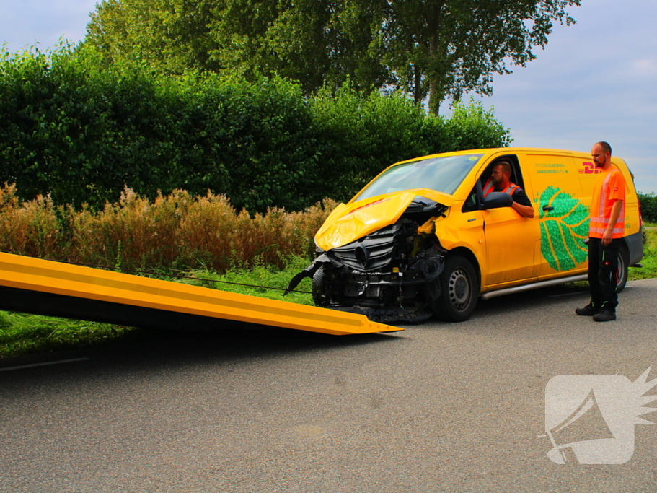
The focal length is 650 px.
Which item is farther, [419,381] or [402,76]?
[402,76]

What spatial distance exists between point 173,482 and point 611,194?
5.89 metres

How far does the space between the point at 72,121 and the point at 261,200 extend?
15.1 ft

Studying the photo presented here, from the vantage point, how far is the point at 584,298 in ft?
29.8

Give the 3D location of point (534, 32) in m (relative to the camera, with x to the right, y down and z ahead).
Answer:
(10.90, -11.31, 34.01)

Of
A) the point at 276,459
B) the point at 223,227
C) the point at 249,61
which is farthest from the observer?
the point at 249,61

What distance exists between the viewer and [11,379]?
4994 mm

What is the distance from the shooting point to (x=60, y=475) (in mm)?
3271

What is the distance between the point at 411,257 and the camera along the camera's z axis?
22.8 ft

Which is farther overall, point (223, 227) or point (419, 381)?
point (223, 227)

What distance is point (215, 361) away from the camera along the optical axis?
5.61 meters

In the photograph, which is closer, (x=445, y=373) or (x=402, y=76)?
(x=445, y=373)

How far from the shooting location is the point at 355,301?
7.12m

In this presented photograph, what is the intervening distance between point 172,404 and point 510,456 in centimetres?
224

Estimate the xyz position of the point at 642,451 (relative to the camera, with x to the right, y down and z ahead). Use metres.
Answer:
(1.70, 1.11, 3.47)

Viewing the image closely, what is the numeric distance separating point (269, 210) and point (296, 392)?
740 centimetres

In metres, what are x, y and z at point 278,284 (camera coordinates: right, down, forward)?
(-0.69, 0.53, 8.95)

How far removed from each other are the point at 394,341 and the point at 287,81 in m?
13.3

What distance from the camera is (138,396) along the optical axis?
4.58 metres

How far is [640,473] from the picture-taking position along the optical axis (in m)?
3.21

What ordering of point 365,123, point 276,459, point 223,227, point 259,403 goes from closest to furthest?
point 276,459
point 259,403
point 223,227
point 365,123

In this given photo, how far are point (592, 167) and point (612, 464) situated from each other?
6.89 meters

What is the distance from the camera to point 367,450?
3.55 metres
